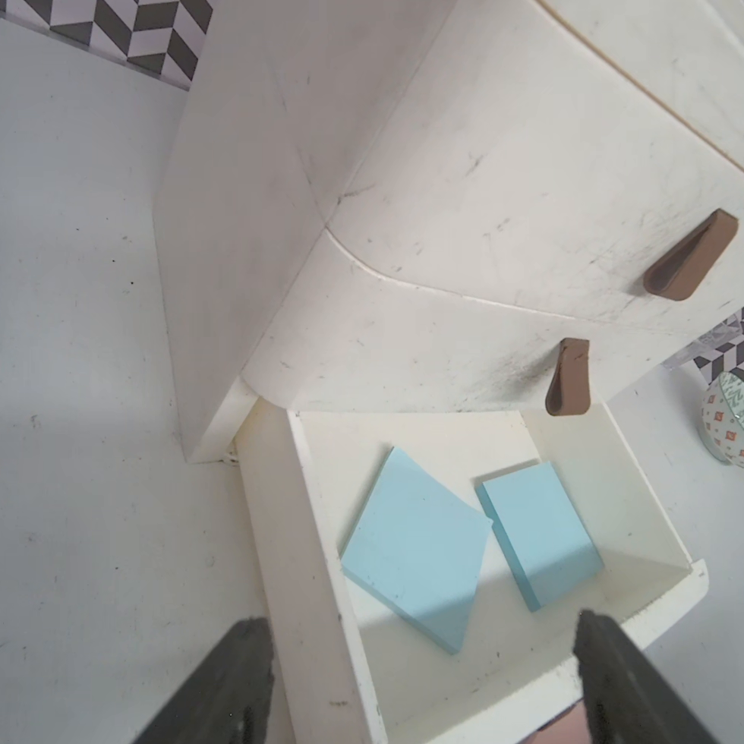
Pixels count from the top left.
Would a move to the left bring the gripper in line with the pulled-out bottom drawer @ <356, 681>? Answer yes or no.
Yes.
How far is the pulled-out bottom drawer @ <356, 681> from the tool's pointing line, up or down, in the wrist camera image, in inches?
3in down.
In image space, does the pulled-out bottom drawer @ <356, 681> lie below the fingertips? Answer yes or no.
Yes.
